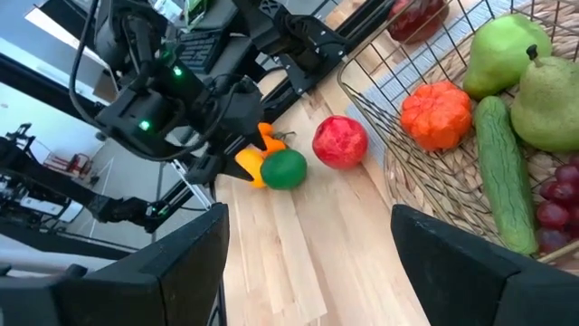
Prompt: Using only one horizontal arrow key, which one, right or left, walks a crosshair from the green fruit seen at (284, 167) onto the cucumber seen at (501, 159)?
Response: right

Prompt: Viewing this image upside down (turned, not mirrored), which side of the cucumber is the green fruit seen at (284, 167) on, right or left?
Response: right

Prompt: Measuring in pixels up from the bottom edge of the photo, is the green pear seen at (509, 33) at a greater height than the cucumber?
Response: yes

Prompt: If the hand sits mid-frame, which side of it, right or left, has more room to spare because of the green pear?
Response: left

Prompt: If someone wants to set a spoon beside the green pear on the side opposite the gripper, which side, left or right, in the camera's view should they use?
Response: right

